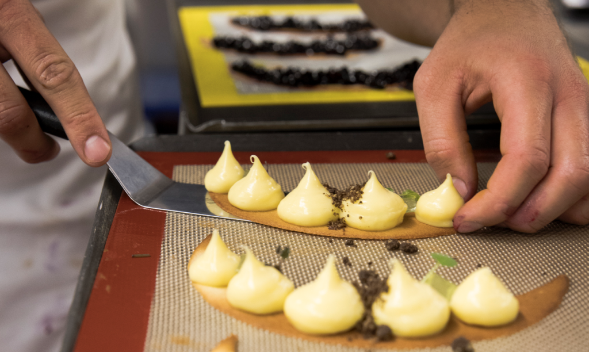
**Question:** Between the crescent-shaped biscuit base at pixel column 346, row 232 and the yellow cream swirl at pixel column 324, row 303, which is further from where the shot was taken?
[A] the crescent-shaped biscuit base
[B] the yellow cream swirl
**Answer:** A

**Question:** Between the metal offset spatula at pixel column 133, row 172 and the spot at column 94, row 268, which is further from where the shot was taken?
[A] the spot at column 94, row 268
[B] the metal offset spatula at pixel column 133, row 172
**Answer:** B

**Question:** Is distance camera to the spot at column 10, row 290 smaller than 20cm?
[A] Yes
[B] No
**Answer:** B

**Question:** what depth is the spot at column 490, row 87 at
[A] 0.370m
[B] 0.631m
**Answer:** A

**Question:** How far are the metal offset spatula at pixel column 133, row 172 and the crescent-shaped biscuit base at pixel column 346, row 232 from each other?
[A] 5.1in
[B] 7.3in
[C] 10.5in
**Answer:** A

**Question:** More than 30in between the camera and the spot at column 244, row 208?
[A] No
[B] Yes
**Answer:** A

